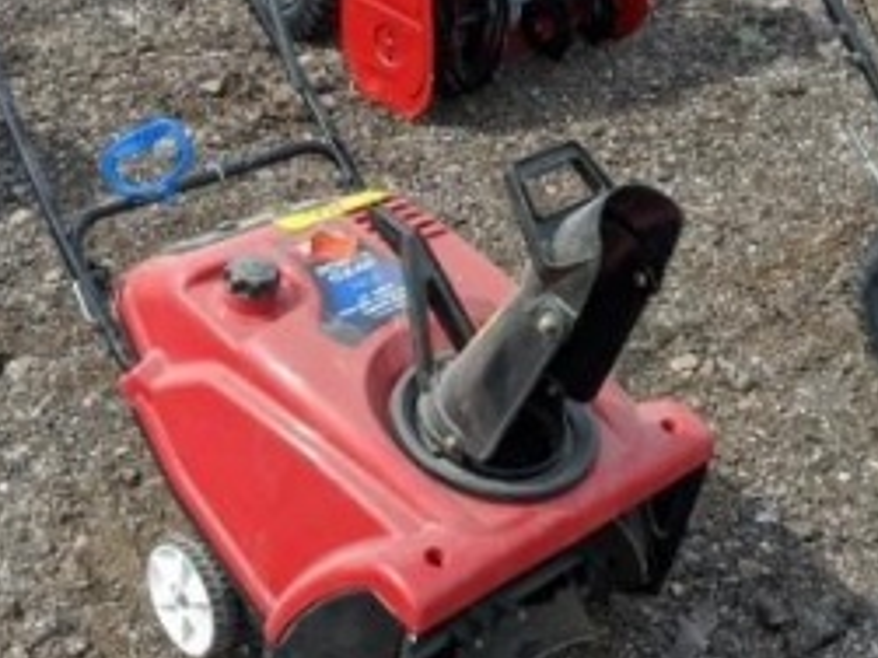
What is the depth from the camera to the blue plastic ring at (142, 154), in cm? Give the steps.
Edges: (98, 159), (199, 159)
Physical size across the line of sight ≈ 18.9 cm
Size in the image = 199 - 98 = 101 px
Focal length ≈ 1610 px
Depth = focal length * physical size / size in the image = 1610 * 18.9 / 101 = 301.3 cm
